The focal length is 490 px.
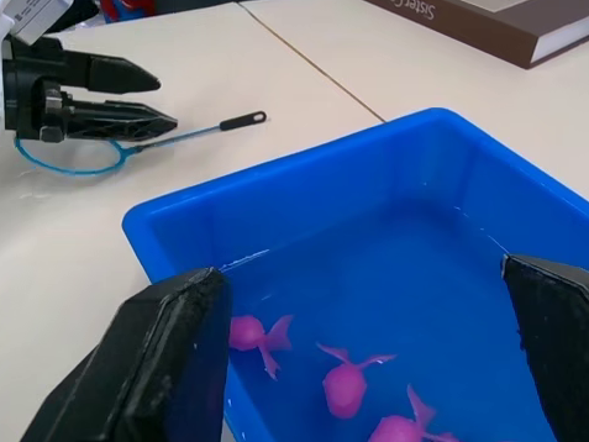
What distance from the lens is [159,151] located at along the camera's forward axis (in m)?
0.42

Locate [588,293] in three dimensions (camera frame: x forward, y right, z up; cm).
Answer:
(6.9, 4.3, -1.1)

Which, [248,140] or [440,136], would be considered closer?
[440,136]

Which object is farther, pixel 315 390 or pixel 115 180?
pixel 115 180

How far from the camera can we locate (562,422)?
0.239 feet

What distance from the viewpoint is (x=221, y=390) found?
8.7 cm

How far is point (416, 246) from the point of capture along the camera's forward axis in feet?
1.02

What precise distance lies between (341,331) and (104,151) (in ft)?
0.87

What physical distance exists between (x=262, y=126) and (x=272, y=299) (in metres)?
0.21

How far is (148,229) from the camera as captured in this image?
23.2 cm

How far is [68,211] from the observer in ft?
1.19

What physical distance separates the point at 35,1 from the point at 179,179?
145 millimetres

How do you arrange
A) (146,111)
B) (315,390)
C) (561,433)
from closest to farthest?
(561,433)
(315,390)
(146,111)

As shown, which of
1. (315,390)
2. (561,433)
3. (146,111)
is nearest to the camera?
(561,433)

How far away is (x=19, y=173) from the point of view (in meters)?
0.39

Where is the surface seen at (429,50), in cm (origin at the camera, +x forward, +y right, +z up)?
(58.2, 16.0, 20.4)

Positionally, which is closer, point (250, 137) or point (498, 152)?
point (498, 152)

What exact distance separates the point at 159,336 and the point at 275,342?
192mm

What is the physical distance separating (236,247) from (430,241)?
126 millimetres

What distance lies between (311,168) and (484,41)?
42.2 centimetres

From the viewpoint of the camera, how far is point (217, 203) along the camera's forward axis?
0.837ft

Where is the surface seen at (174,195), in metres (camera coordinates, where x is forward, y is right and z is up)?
(0.248, -0.059, 0.012)

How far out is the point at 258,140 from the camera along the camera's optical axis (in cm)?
42.8
